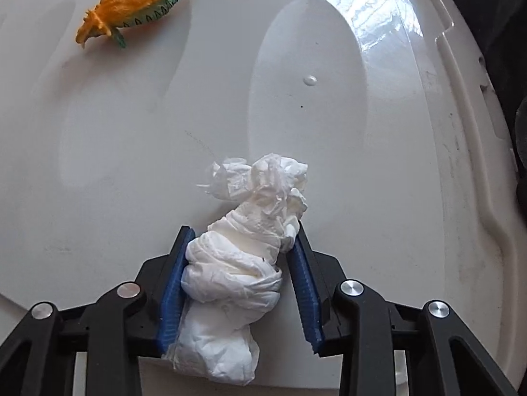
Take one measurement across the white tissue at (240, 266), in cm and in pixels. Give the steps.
Real span ≈ 3.2 cm
Edge pixels: (186, 250), (280, 279)
Span in pixels = √((280 - 186)² + (279 - 250)²) = 98 px
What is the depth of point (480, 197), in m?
0.129
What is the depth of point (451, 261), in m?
0.116
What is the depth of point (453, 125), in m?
0.154
